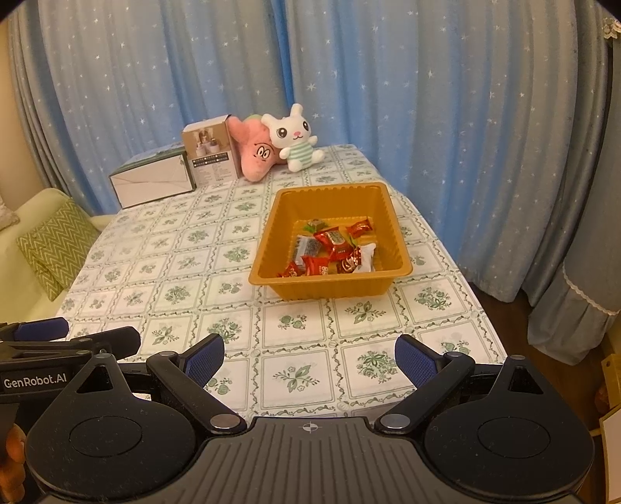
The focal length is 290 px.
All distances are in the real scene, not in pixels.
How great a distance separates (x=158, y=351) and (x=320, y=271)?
0.909 feet

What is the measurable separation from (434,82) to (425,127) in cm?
17.6

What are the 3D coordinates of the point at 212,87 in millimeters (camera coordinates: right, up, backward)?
(-360, 678, -888)

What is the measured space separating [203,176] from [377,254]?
1.948 ft

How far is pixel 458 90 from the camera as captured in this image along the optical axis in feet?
2.50

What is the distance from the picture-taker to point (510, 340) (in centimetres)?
110.0

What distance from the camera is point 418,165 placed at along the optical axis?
995 mm

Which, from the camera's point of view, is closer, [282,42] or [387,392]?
[387,392]

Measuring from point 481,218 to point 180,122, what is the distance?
4.454 feet

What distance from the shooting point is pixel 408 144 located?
3.164ft

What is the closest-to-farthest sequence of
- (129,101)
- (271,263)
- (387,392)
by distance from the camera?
(387,392), (271,263), (129,101)

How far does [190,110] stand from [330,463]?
1.27m

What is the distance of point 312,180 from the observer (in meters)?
0.74

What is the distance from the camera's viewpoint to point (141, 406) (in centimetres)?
5.6

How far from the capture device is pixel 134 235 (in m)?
0.66

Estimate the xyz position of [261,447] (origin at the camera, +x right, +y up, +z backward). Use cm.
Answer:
(-1.0, -3.5, -4.9)

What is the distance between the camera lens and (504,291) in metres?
1.21

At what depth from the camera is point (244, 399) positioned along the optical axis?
321 mm

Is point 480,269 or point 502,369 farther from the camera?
point 480,269

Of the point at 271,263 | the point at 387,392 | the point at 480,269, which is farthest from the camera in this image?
the point at 480,269

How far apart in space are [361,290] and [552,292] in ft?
3.78

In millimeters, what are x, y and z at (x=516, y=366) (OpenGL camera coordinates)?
(65, -31, -71)

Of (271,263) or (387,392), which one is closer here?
(387,392)
